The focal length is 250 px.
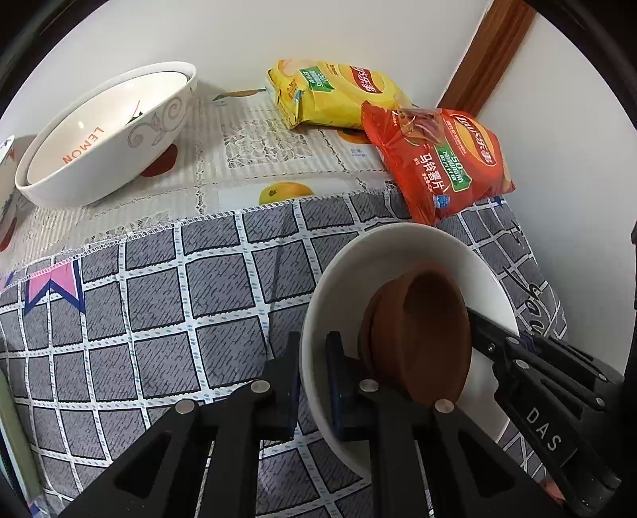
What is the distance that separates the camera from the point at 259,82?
0.783ft

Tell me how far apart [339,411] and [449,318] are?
3.24 inches

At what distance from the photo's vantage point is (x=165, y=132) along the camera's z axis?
0.13 meters

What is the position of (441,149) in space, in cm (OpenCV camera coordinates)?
(10.1, -10.2, 15.7)

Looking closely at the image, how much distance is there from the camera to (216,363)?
0.12 m

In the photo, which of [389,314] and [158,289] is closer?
[389,314]

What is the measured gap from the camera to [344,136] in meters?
0.22

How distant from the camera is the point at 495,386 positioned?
0.11 meters

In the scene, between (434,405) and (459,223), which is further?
(459,223)

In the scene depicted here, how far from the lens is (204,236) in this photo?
0.455 ft

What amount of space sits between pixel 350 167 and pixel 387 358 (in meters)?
0.17

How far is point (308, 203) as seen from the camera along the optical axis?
0.16m

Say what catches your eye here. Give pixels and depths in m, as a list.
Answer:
- checked cloth [139,311]: 0.116 m

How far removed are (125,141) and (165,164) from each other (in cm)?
7.2

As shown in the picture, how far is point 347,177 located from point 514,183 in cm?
36.5

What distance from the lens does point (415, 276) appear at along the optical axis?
10.0 centimetres

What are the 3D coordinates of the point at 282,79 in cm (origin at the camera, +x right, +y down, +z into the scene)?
(-3.3, -20.1, 18.7)

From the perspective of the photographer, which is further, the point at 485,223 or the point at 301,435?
the point at 485,223
